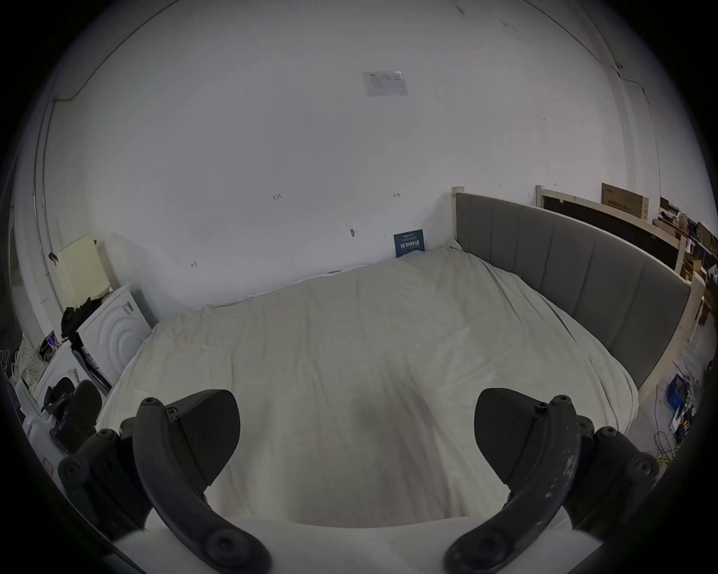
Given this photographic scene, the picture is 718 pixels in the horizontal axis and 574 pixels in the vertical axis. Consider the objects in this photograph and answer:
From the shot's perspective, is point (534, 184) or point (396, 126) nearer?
point (396, 126)

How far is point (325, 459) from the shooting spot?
338mm

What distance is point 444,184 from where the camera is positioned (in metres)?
1.064

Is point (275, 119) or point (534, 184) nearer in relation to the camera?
point (275, 119)

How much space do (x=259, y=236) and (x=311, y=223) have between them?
29.5 cm

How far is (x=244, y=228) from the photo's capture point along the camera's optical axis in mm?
1013

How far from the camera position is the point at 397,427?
1.245ft

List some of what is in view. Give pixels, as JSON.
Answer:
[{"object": "grey padded headboard", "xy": [575, 271]}]

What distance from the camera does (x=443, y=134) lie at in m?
0.928

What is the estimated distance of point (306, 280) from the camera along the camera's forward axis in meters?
1.125

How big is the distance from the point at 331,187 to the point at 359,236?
12.00 inches

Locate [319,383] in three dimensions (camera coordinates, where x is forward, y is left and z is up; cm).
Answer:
(51.1, 10.2, -25.1)

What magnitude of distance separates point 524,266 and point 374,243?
77.6 centimetres

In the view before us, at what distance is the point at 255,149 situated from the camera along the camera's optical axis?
842 millimetres

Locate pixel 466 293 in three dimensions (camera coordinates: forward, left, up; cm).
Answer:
(70.0, -38.6, -2.3)

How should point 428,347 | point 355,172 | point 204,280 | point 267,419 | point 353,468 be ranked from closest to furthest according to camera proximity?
1. point 353,468
2. point 267,419
3. point 428,347
4. point 355,172
5. point 204,280

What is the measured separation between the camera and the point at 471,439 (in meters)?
0.312

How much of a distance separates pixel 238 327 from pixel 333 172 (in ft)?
2.841
